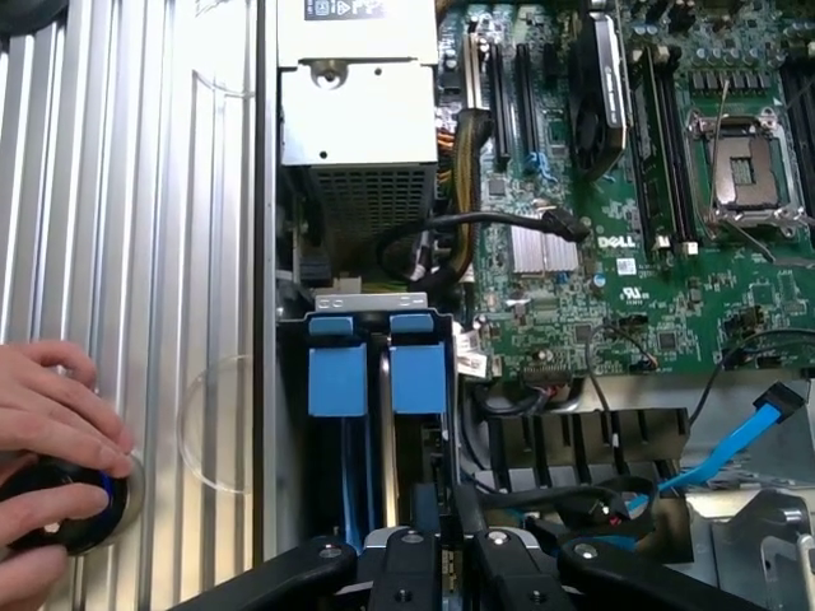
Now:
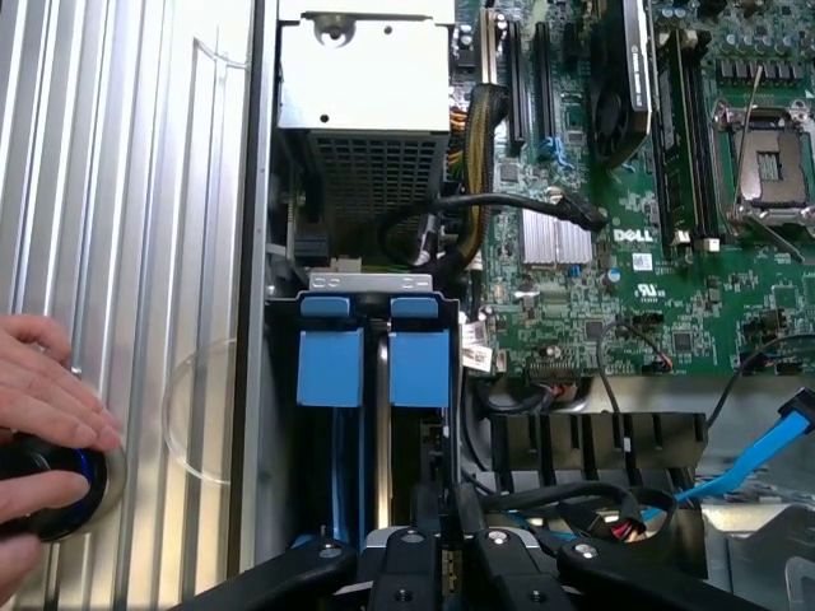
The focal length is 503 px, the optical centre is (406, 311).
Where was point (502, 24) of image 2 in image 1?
[484, 47]
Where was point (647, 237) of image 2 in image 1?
[630, 243]
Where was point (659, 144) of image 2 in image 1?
[637, 154]
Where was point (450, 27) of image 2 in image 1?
[433, 65]
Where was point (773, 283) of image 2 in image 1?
[751, 281]
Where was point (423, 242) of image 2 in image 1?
[418, 257]
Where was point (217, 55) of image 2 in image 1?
[215, 85]
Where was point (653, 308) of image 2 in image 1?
[638, 310]
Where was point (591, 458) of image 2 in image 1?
[582, 454]
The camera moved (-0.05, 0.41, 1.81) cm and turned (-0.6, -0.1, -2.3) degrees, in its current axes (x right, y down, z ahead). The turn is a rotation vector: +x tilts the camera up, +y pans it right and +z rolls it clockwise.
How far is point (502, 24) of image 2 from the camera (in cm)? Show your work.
Same point in image 1: (484, 47)
Lens distortion: small
Corrected for the turn = (484, 47) rotated by (0.6, 0.1, 2.3) degrees = (496, 44)
Shift in y = 44 - 24 = 20 px
Pixels from centre = 44 - 311 = -267 px
Depth = (focal length * move down - pixels from centre * move ahead) / shift = (503 * 0.41 - (-267) * 1.81) / 20 = (206.23 - (-483.27)) / 20 = 689.5 / 20 = 34.5 cm
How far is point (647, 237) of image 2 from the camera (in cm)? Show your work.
Same point in image 1: (630, 243)
Lens distortion: small
Corrected for the turn = (630, 243) rotated by (0.6, 0.1, 2.3) degrees = (634, 247)
Shift in x = 634 - 647 = -13 px
Pixels from centre = 634 - 406 = 228 px
Depth = (focal length * move right - pixels from centre * move ahead) / shift = (503 * (-0.05) - 228 * 1.81) / (-13) = (-25.15 - 412.68) / (-13) = -437.83 / (-13) = 33.7 cm
